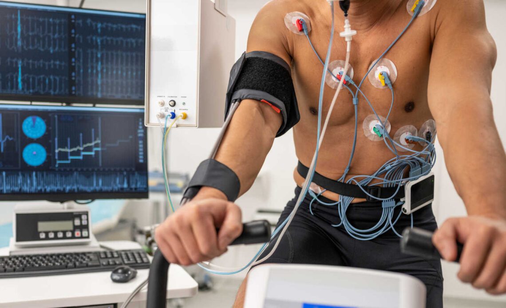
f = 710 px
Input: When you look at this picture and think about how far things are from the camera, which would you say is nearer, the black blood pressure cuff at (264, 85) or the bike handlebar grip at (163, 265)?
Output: The bike handlebar grip
